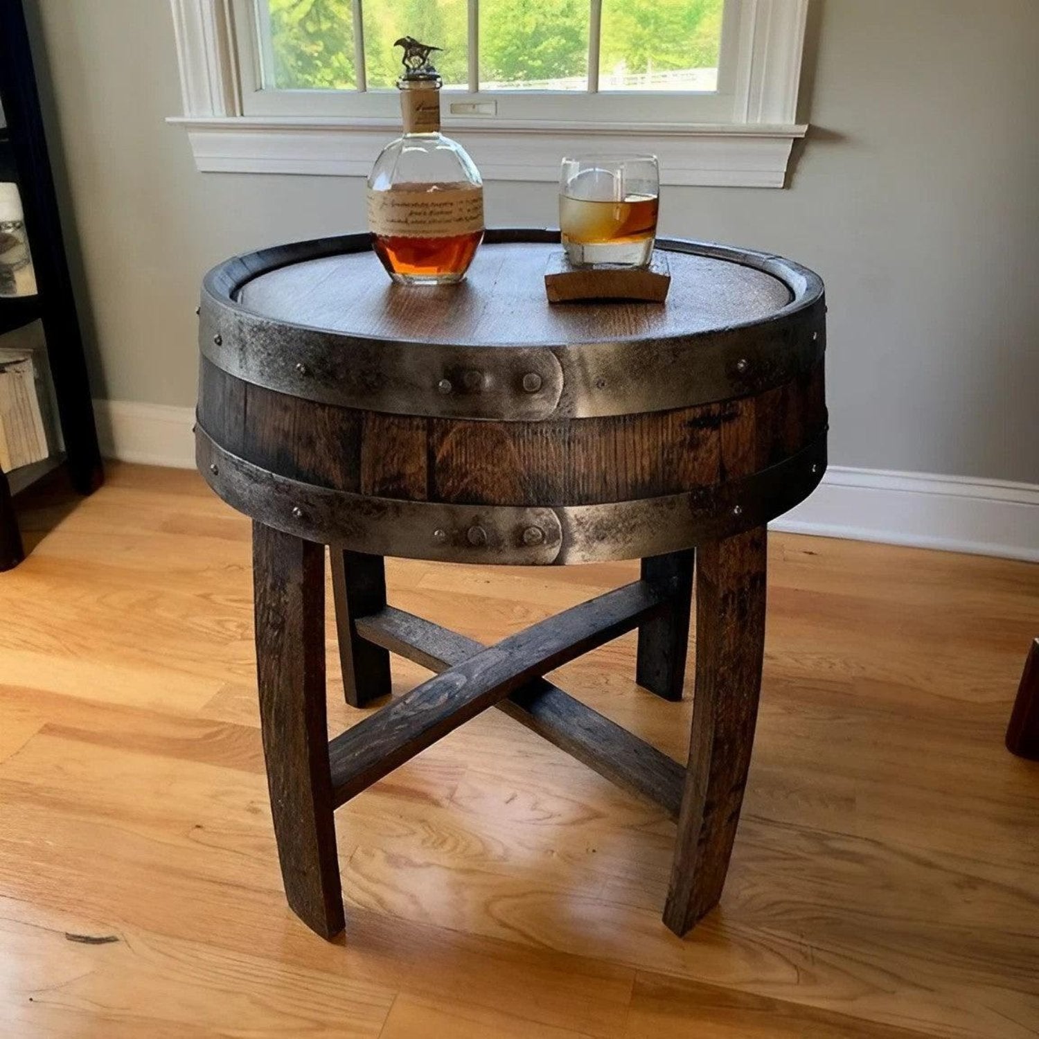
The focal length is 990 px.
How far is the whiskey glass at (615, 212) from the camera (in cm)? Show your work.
Endpoints: (608, 158), (608, 267)
Real size ≈ 10.4 cm
Apparent size = 267 − 158 = 109 px
Depth = focal length × real size / apparent size = 990 × 10.4 / 109 = 94.5 cm
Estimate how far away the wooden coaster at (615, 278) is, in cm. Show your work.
Endpoints: (544, 277), (671, 277)
Real size ≈ 11.8 cm
Apparent size = 671 − 544 = 127 px
Depth = focal length × real size / apparent size = 990 × 11.8 / 127 = 92.0 cm
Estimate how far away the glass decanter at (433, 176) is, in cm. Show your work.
Endpoints: (416, 39), (425, 284)
Real size ≈ 23.8 cm
Apparent size = √((425 − 416)² + (284 − 39)²) = 245 px
Depth = focal length × real size / apparent size = 990 × 23.8 / 245 = 96.2 cm
